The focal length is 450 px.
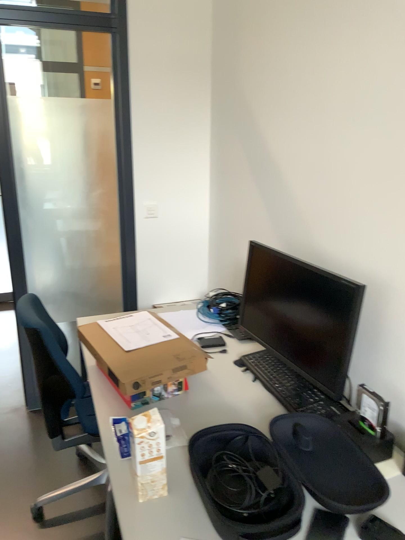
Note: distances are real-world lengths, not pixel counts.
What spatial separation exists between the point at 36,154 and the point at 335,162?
61.7 inches

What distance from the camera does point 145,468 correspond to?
1.07 meters

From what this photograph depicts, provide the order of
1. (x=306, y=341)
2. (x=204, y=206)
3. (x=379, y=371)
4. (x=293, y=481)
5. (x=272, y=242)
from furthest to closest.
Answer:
(x=204, y=206) → (x=272, y=242) → (x=306, y=341) → (x=379, y=371) → (x=293, y=481)

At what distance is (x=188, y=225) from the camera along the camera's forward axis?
2.60 m

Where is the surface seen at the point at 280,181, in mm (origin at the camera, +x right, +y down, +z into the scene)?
(318, -333, 1803)

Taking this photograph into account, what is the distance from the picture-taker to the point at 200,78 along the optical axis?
7.84 ft

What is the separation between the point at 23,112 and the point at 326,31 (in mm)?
1523

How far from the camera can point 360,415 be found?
1.28m

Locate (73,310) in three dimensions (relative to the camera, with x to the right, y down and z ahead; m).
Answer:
(-0.75, 0.27, 2.63)

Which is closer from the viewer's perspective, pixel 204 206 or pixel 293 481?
pixel 293 481

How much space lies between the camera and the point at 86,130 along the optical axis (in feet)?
7.82

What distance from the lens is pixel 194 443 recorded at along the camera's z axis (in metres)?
1.16

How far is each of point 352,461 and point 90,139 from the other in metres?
1.98

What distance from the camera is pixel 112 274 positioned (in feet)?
8.70

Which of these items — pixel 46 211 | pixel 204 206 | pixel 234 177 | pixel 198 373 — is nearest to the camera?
pixel 198 373

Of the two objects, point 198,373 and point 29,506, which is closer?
point 198,373

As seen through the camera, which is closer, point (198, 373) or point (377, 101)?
point (377, 101)

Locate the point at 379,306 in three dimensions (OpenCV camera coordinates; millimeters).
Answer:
(525, 123, 1321)

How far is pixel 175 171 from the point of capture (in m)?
2.48

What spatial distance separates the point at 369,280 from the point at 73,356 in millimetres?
1381

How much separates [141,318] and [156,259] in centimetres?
87

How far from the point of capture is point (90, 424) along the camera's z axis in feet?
5.73

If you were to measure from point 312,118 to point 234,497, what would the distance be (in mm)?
1214
